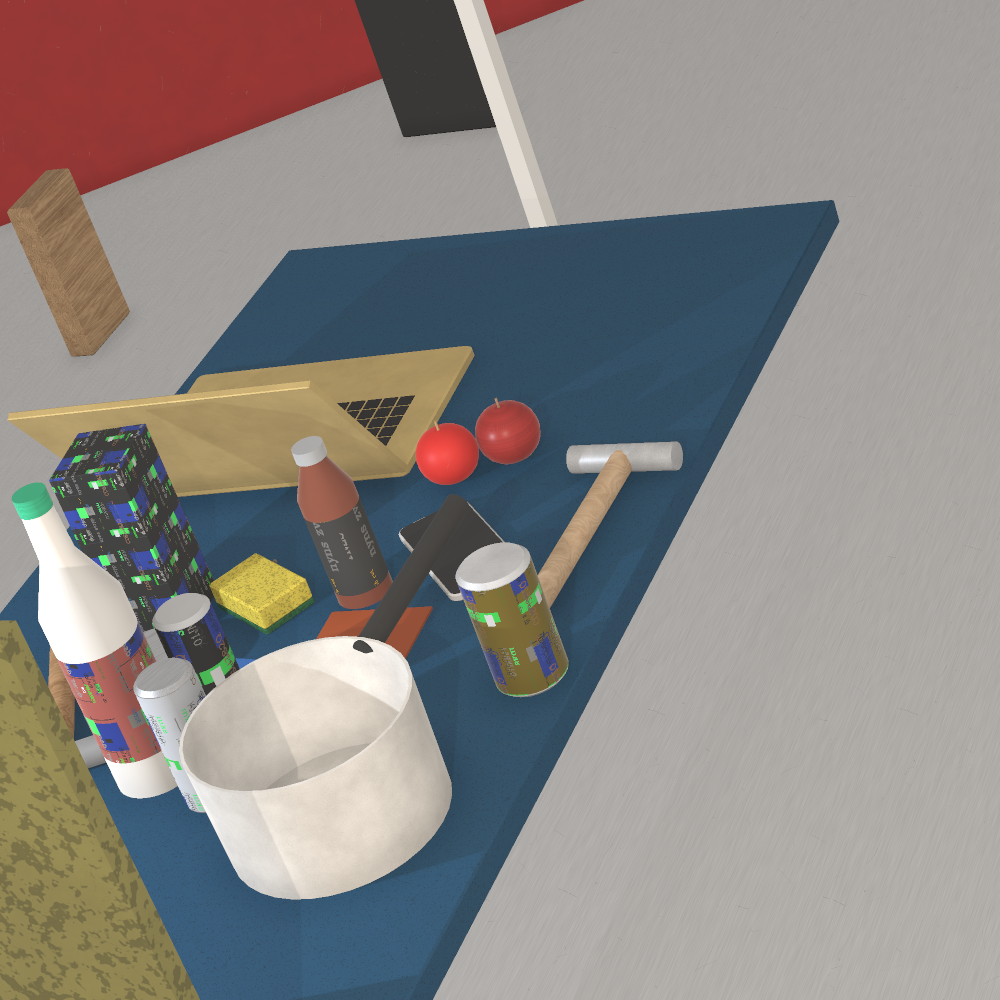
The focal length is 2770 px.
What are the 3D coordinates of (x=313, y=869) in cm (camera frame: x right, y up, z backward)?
(-14.9, -29.4, -220.6)

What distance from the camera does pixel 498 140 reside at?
5553 millimetres

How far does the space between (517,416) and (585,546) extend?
20.3cm

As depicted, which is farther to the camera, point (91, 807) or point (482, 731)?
point (482, 731)

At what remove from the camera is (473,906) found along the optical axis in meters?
2.19

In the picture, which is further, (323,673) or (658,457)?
(658,457)

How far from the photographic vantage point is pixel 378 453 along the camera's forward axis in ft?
8.86

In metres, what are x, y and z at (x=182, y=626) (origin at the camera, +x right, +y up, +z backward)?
(-0.273, -0.109, -2.378)

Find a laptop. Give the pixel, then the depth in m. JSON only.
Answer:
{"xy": [275, 418], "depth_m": 2.643}

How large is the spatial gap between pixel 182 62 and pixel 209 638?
12.087ft

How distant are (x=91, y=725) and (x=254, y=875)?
9.50 inches

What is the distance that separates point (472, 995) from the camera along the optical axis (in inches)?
134.57

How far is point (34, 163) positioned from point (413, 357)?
10.448ft

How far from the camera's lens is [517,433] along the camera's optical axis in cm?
266.7

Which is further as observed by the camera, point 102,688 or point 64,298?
point 64,298

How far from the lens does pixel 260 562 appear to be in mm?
2634

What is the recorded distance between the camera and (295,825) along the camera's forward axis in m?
2.18

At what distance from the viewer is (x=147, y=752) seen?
7.843 feet
